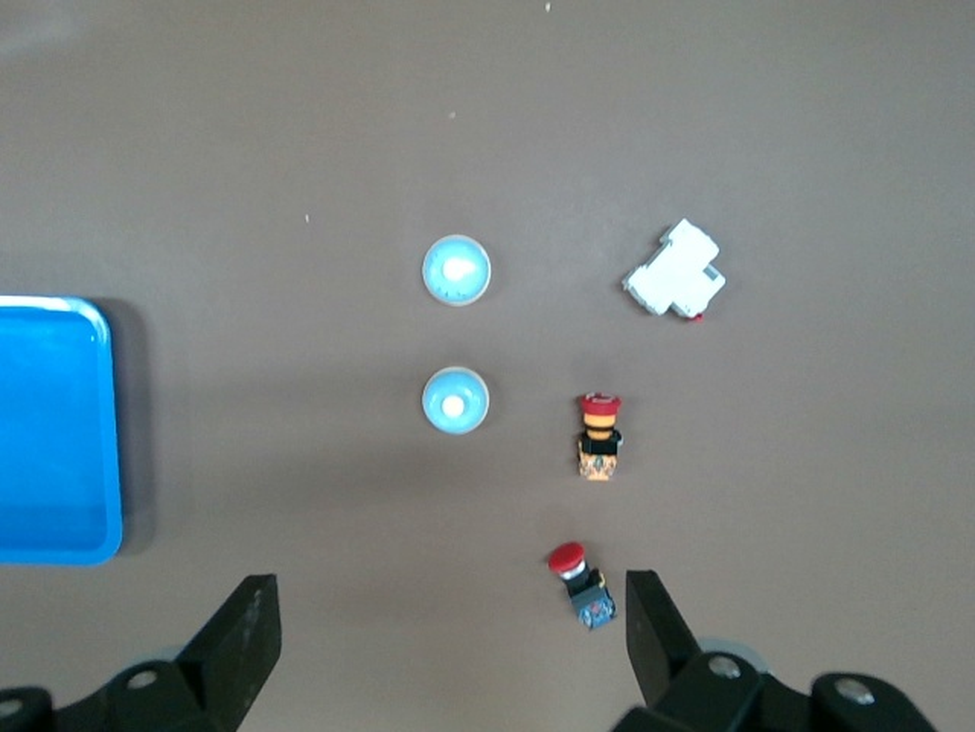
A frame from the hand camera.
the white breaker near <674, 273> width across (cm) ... 8.2
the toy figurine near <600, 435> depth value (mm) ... 548
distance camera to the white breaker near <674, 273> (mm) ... 522
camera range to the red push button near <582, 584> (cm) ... 57.0
